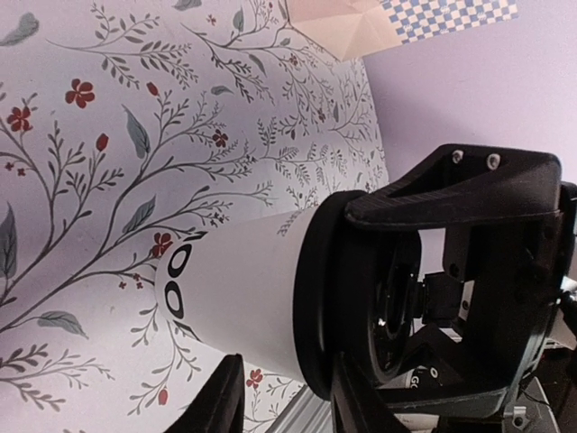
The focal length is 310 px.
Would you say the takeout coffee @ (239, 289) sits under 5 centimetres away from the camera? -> no
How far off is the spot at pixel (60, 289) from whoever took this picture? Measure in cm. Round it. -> 11
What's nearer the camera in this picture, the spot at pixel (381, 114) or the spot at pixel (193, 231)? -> spot at pixel (193, 231)
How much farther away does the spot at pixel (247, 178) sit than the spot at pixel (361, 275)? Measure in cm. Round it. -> 14
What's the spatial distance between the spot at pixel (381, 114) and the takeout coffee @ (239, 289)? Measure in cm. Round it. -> 59
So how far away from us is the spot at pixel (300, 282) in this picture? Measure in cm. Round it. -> 10
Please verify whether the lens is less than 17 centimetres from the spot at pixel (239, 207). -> no
